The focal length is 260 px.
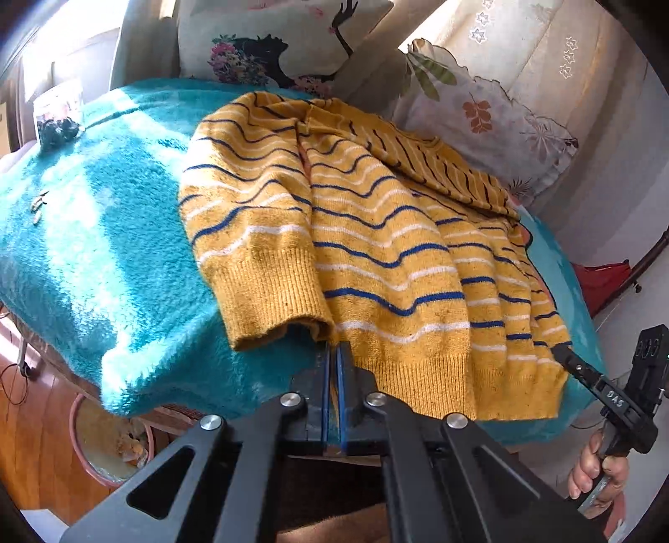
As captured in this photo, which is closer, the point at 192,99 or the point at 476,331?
the point at 476,331

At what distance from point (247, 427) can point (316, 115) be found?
340mm

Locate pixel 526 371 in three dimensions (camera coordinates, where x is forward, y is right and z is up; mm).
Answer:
(153, 156, -73)

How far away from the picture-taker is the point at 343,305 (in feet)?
0.463

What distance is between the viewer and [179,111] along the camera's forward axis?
249 mm

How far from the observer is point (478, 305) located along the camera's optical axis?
0.558ft

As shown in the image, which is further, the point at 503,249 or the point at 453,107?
the point at 453,107

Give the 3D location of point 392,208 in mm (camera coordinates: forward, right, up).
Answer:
(199, 48, 58)

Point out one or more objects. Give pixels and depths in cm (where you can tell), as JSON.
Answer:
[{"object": "teal fleece blanket", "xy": [105, 251]}, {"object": "yellow striped sweater", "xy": [376, 251], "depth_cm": 18.7}]

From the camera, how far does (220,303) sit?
0.123 meters

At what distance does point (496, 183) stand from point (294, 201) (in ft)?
1.466

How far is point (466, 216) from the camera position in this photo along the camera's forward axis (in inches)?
12.08

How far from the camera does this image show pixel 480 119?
382mm

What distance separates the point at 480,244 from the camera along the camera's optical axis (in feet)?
0.682

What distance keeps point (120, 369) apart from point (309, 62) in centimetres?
49.1

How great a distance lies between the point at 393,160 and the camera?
0.278 meters

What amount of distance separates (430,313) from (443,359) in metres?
0.030

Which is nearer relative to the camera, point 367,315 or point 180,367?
point 180,367
